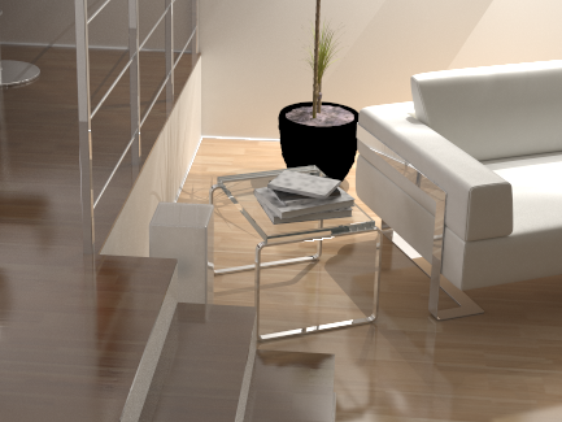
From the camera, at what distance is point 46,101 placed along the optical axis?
4885 millimetres

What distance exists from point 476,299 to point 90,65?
2224mm

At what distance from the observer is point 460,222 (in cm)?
388

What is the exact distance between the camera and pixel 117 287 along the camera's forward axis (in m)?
3.35

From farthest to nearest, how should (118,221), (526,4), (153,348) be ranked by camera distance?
(526,4) → (118,221) → (153,348)

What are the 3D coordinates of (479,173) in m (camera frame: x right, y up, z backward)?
(0.68, 0.13, -3.90)

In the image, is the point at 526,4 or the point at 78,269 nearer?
the point at 78,269

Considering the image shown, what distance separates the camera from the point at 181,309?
3.55 metres

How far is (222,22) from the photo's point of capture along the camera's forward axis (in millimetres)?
5575

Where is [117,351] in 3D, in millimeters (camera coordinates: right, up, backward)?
(-431, -366, -3032)

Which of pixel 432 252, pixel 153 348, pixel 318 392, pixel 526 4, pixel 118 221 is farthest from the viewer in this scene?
pixel 526 4

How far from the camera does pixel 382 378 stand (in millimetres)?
3791

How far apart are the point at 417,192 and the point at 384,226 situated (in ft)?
2.26

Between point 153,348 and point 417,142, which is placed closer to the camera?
point 153,348

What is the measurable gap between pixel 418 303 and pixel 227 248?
84cm

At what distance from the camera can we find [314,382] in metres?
3.48

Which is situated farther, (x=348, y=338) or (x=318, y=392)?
(x=348, y=338)

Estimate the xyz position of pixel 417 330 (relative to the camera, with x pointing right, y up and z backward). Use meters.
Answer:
(0.48, -0.42, -4.08)

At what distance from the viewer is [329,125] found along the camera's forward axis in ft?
16.7

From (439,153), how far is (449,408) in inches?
36.4

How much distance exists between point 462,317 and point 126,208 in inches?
50.3

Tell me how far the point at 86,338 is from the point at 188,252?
2.33 feet

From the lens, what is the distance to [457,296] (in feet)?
14.1
